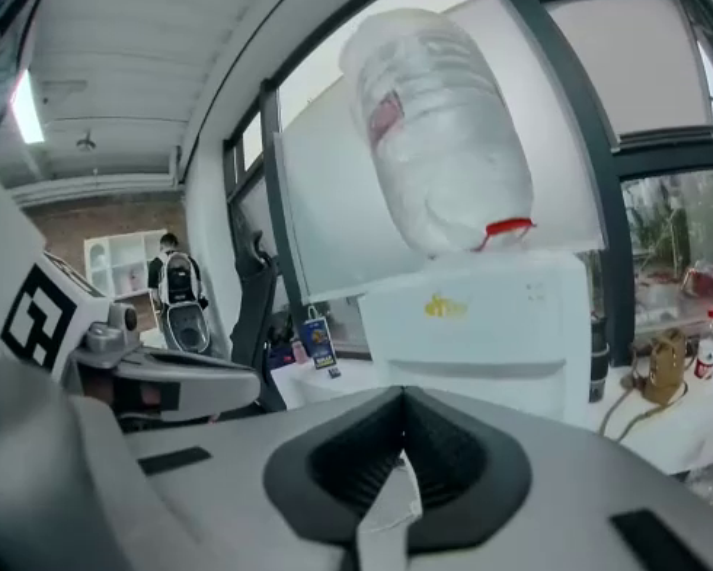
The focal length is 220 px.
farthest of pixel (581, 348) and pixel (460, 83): pixel (460, 83)
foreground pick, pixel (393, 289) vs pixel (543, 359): pixel (543, 359)
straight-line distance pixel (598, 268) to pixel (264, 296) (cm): 123.3
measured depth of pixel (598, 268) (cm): 46.0
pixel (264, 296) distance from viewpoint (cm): 85.7
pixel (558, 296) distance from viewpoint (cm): 15.1
